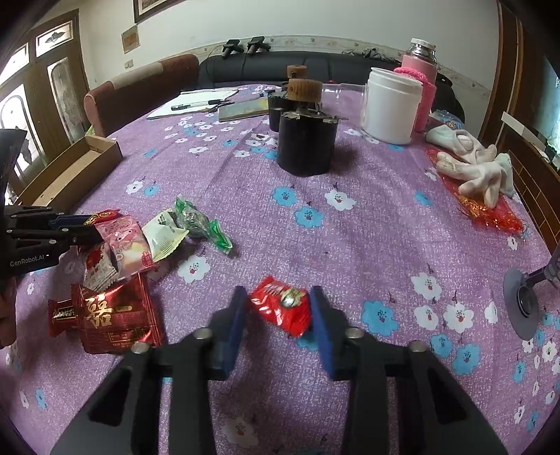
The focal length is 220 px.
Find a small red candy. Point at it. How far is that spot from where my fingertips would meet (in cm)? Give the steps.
Where the fingertips would meet: at (280, 295), depth ≈ 12.9 cm
Small red candy: at (280, 308), depth ≈ 10.8 cm
Forward = object depth − fingertip depth = 10.8 − 12.9 = -2.1 cm
Right of the fingertips ≈ 0.0 cm
Down from the fingertips ≈ 0.2 cm
Total distance = √(forward² + right² + down²) = √((-2.1)² + 0.0² + 0.2²) = 2.1 cm
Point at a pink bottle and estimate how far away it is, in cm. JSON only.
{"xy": [420, 77], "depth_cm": 22.1}
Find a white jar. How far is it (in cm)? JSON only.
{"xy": [390, 105], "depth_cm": 22.3}
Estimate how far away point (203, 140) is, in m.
0.277
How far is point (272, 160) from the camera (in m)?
0.222
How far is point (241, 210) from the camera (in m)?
0.179
